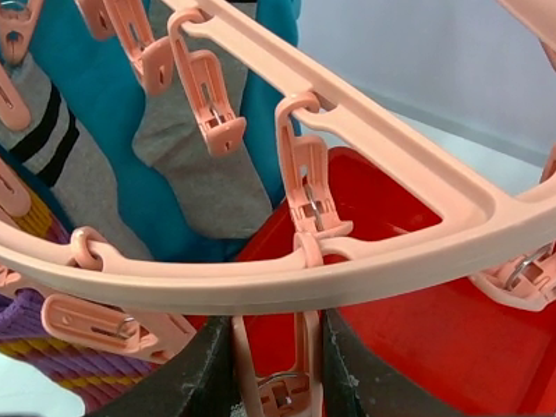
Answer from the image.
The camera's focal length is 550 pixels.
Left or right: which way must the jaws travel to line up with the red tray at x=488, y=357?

right

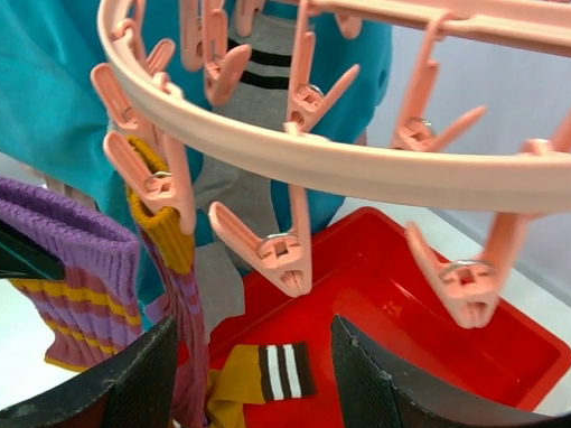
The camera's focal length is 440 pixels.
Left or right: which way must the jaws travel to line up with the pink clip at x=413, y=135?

right

